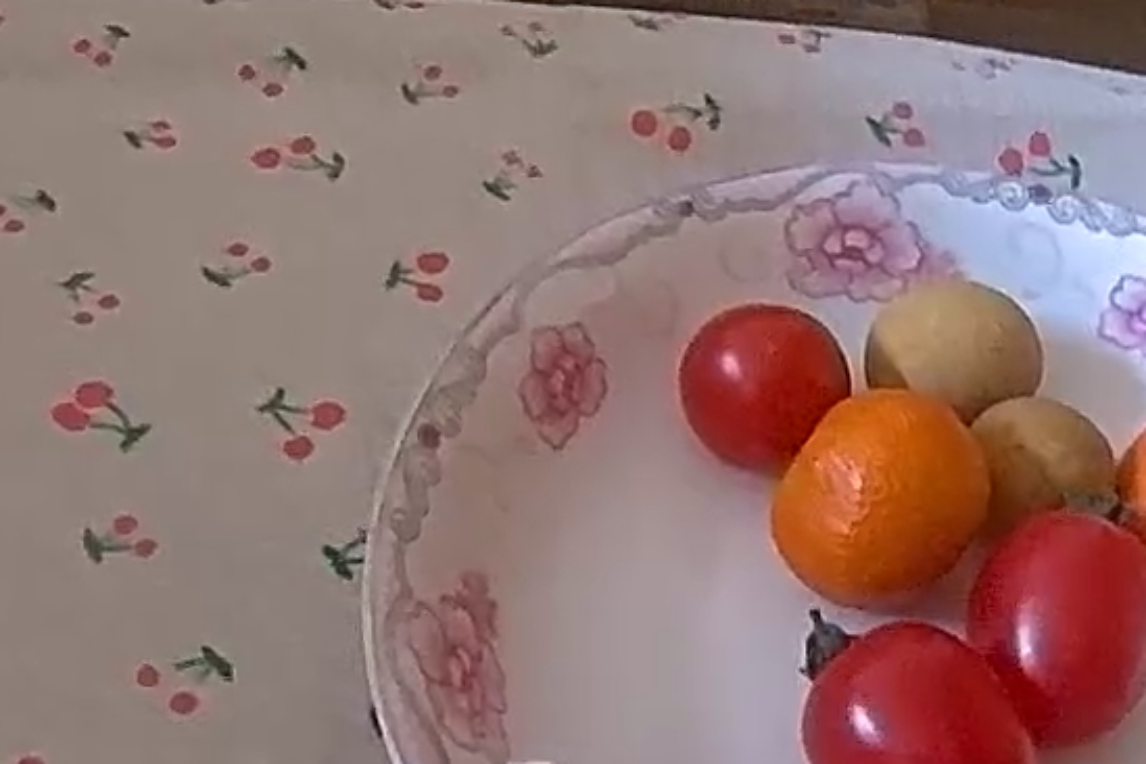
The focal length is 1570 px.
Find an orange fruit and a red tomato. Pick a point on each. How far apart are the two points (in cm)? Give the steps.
Orange fruit: at (875, 512), depth: about 23.4 cm
Red tomato: at (1061, 616), depth: about 22.6 cm
Difference across the image: about 3.1 cm
Depth difference = 23.4 - 22.6 = 0.8 cm
Straight-line distance = sqrt(difference across the image^2 + depth difference^2) = sqrt(3.1^2 + 0.8^2) = 3.2 cm
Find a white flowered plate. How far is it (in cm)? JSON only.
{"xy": [585, 598], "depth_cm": 24.0}
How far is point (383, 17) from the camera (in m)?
0.343
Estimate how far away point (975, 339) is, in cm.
25.9
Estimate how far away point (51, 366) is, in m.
0.266
